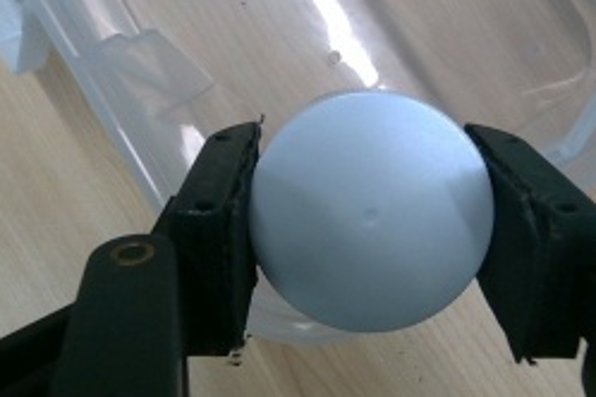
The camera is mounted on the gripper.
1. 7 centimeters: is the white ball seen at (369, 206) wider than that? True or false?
False.
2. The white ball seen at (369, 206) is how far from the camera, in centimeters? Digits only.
7.9
